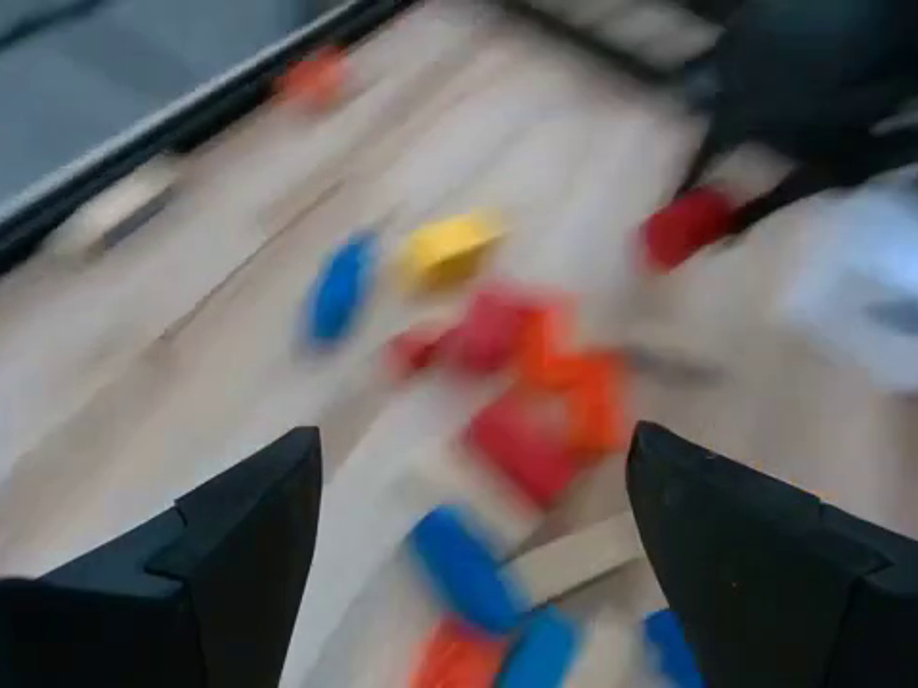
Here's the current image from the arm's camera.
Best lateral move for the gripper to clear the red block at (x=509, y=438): left.
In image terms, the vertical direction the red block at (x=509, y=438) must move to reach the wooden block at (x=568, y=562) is down.
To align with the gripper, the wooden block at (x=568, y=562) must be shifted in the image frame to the left.
